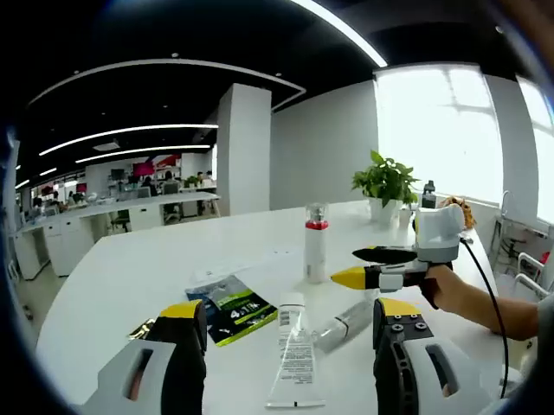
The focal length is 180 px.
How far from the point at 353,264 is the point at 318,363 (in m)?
0.31

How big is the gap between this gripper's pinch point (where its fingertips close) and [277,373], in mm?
137

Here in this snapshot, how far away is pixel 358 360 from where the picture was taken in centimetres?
16.8

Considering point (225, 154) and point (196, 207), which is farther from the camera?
point (196, 207)

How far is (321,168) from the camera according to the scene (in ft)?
9.60

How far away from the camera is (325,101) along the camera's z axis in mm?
2647

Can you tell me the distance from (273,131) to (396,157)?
2818 mm

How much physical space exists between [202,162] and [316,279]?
5213 millimetres

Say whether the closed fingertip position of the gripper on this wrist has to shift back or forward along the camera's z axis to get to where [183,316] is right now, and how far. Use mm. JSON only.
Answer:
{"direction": "back", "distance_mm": 46}

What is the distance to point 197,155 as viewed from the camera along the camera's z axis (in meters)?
4.54

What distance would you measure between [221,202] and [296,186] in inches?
56.05

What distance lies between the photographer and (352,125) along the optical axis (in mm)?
2348

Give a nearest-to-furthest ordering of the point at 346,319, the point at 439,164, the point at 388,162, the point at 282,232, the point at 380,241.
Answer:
the point at 346,319 < the point at 380,241 < the point at 282,232 < the point at 388,162 < the point at 439,164

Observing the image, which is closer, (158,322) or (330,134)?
(158,322)

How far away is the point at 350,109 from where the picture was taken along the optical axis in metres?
2.33

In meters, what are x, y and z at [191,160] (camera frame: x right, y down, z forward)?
(-2.621, -1.611, 4.480)

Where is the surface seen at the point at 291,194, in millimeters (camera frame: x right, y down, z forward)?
(114, -449, 3575)

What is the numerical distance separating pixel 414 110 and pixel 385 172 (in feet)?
5.86

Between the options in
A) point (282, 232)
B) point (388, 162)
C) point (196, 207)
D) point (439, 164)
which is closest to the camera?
point (282, 232)

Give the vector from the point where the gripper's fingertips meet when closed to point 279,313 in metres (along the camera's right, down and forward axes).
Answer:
(-0.007, 0.088, 0.116)

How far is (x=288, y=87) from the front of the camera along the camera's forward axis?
2.69 meters

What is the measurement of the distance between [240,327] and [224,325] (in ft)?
0.08

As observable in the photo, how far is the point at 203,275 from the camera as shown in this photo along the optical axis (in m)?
0.37

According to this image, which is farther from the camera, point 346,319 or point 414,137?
point 414,137

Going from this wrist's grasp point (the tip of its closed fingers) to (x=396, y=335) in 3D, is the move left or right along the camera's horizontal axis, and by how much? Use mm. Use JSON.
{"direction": "right", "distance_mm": 52}

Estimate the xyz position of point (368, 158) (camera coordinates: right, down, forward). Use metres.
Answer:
(1.135, -0.813, 2.244)

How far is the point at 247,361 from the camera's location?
174 mm
